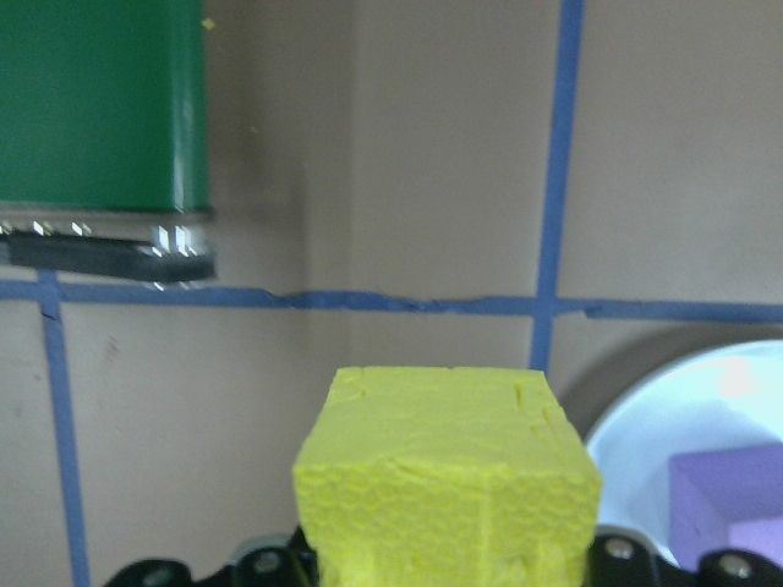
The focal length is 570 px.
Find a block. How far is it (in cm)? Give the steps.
Location: (447, 473)
Edges: (293, 476), (600, 476)
Span in the image = 600 − 293 = 307 px
Physical span ≈ 5.8 cm
Depth = focal length × physical span / span in the image = 570 × 5.8 / 307 = 10.8 cm
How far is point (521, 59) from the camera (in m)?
0.249
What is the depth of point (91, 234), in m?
0.212
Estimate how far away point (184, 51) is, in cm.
19.1
